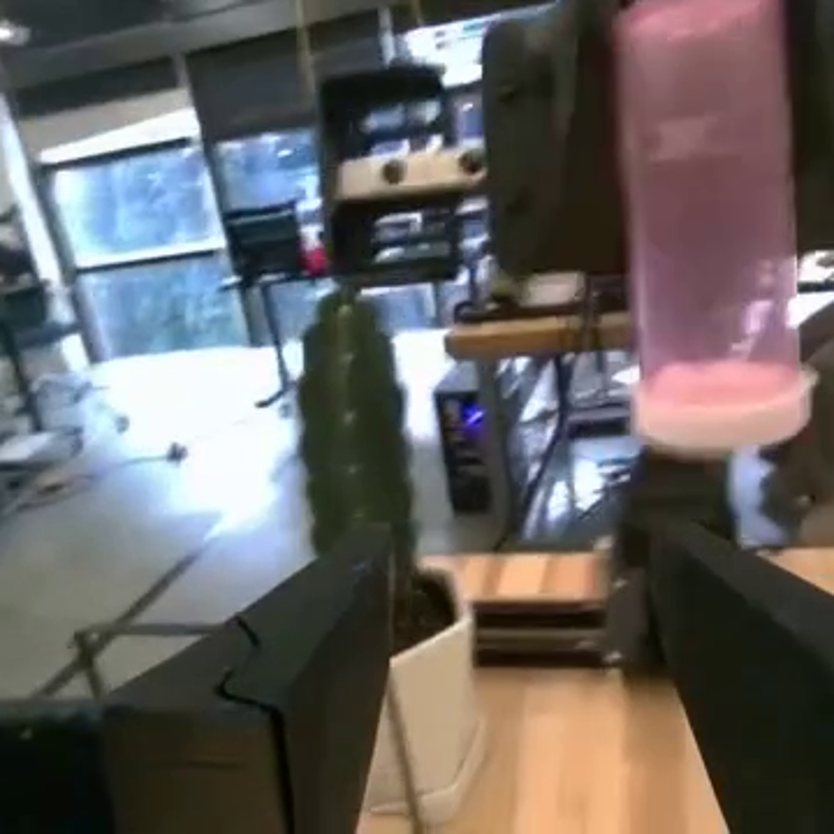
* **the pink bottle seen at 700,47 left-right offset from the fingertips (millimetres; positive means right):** 21
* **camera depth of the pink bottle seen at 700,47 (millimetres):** 92
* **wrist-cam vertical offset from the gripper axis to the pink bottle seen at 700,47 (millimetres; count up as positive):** 68
